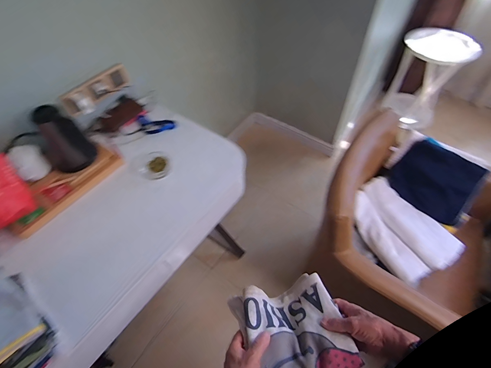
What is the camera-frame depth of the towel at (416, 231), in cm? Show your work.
Edge pixels: (357, 191), (447, 267)
Physical span across the view ≈ 41.9 cm
Span in pixels = √((447 − 357)² + (267 − 191)²) = 118 px
Focal length ≈ 280 px
Distance = focal length × physical span ÷ span in pixels = 280 × 41.9 ÷ 118 = 99.4 cm
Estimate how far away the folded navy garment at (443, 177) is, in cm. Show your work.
Edge pixels: (392, 164), (470, 208)
Physical span across the view ≈ 32.1 cm
Span in pixels = √((470 − 392)² + (208 − 164)²) = 90 px
Distance = focal length × physical span ÷ span in pixels = 280 × 32.1 ÷ 90 = 99.9 cm
